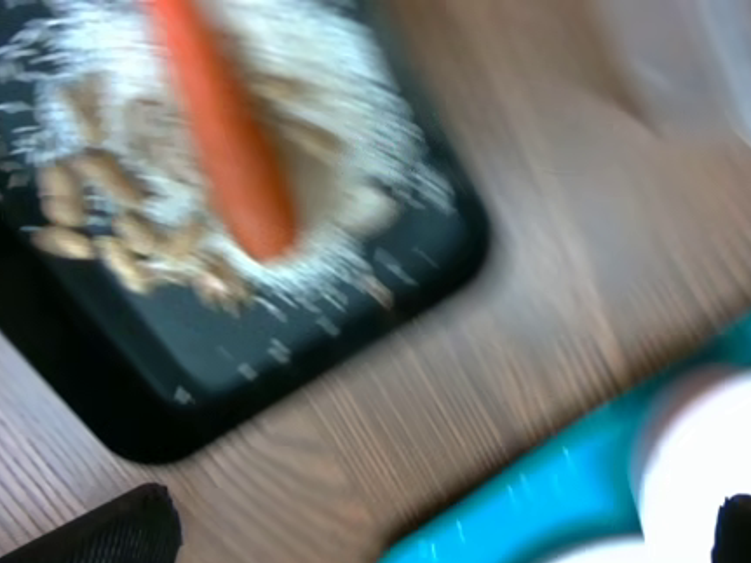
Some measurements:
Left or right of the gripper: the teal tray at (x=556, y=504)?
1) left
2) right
2
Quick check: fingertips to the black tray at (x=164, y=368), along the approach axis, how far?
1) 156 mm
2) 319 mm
1
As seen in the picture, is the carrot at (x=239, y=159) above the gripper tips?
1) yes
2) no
1
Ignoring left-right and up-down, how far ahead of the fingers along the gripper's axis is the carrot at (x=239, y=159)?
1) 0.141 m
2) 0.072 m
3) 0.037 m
1
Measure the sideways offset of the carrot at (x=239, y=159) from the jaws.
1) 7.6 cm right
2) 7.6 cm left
2
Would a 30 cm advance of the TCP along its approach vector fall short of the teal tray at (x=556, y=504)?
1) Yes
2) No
2
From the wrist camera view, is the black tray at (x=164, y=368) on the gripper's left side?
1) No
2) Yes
2
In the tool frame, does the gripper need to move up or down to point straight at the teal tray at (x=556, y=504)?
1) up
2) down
2
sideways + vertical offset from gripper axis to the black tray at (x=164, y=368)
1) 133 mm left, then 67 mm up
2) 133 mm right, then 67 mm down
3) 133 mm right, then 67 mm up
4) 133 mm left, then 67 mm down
4
